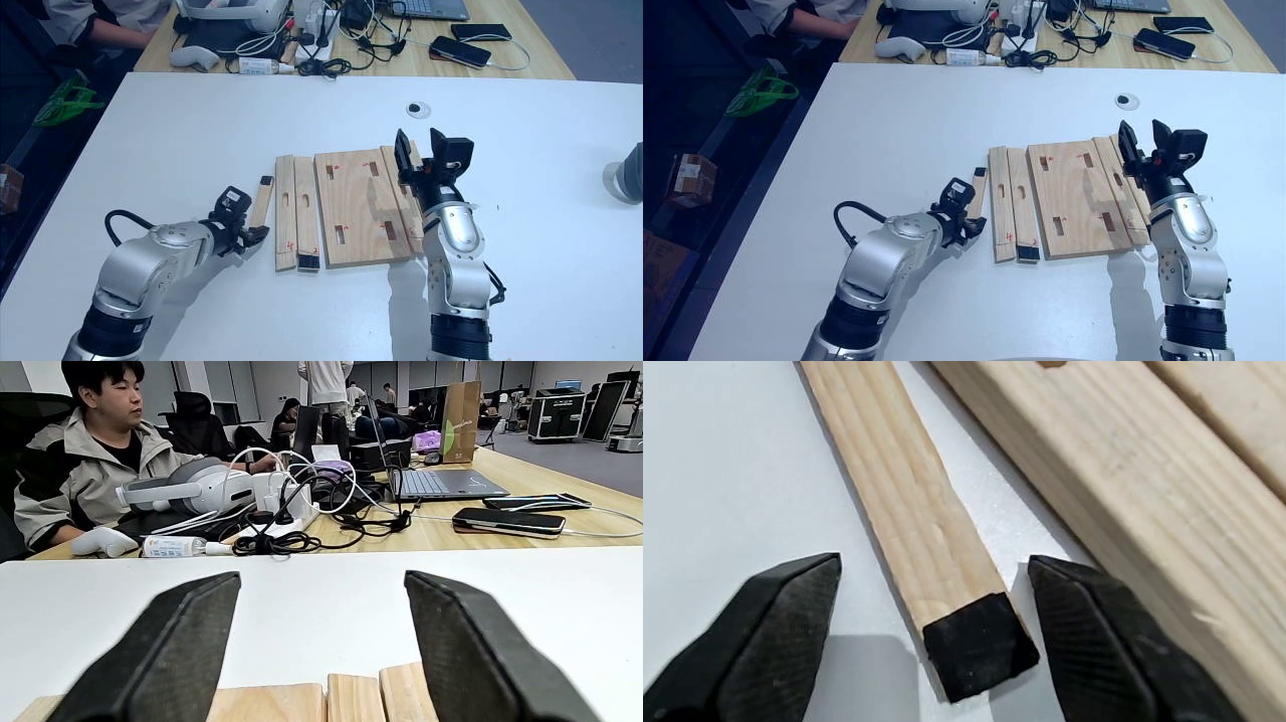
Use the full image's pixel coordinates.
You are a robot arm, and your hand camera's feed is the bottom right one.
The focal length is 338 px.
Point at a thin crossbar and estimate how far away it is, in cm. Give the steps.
Position in the image: (897, 482)
Edges: (857, 495), (939, 457)
Apparent span = sqrt((939 - 857)^2 + (495 - 457)^2) = 90 px
Actual span ≈ 2.7 cm
Depth = focal length * actual span / apparent span = 338 * 2.7 / 90 = 10.1 cm
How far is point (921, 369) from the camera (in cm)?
12.4
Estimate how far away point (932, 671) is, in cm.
9.6
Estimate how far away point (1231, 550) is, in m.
0.087
